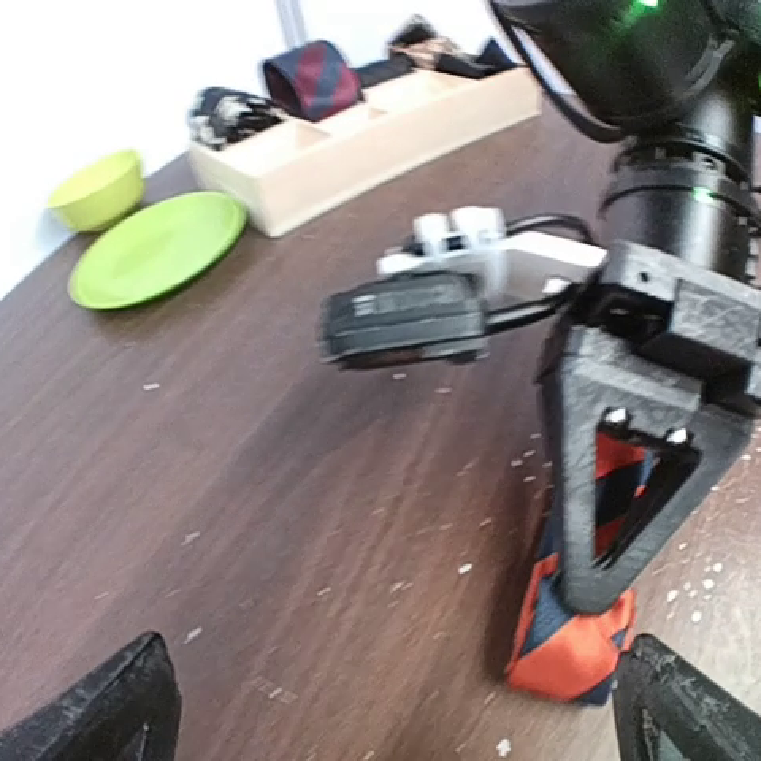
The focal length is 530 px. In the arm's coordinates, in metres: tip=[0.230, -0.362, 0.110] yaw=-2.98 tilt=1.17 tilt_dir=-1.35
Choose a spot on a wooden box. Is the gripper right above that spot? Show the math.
Wooden box: pixel (290, 173)
Going straight down, the gripper lands at: (437, 730)
Gap right in the image ≈ -0.082 m
Gap up in the image ≈ 0.341 m
Image right, in the arm's axes = (cos(yaw), sin(yaw)) = (cos(-2.98), sin(-2.98)) = (-0.987, -0.161)
Image up, in the arm's axes = (-sin(yaw), cos(yaw)) = (0.161, -0.987)
Move = gap right × image right + gap up × image up = -0.082 × (-0.987, -0.161) + 0.341 × (0.161, -0.987) = (0.136, -0.323) m
New position = tip + move = (0.230, -0.362) + (0.136, -0.323) = (0.366, -0.685) m
Distance to move = √(0.136² + (-0.323)²) = 0.350 m
Lined up (within 0.02 m)? 0.350 ≥ 0.02, so no
